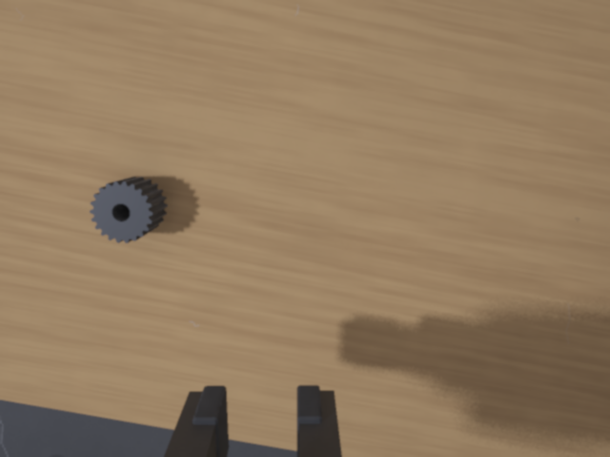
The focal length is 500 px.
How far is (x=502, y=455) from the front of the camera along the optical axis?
192 mm

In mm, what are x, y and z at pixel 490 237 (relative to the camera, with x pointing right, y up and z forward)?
(65, -3, 175)

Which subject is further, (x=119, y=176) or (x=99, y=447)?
(x=99, y=447)

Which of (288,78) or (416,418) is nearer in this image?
(288,78)

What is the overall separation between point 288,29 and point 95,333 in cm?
12.8

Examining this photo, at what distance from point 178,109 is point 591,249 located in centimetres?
15.1

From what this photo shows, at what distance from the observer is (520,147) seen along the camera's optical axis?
0.555ft

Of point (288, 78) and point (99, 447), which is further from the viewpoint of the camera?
point (99, 447)

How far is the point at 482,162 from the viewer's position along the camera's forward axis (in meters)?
0.170

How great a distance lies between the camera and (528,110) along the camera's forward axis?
0.167 meters

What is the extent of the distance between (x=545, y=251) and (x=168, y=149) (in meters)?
0.136

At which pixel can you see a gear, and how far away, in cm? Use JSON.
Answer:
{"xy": [139, 204], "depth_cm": 15.7}

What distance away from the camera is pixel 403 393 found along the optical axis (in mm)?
187

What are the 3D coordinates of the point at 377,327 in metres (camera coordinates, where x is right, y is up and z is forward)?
(0.027, -0.036, 0.182)

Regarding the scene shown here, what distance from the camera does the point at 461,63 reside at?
16.4 centimetres

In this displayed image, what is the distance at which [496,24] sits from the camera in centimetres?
16.2

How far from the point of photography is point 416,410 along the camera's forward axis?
0.189 meters
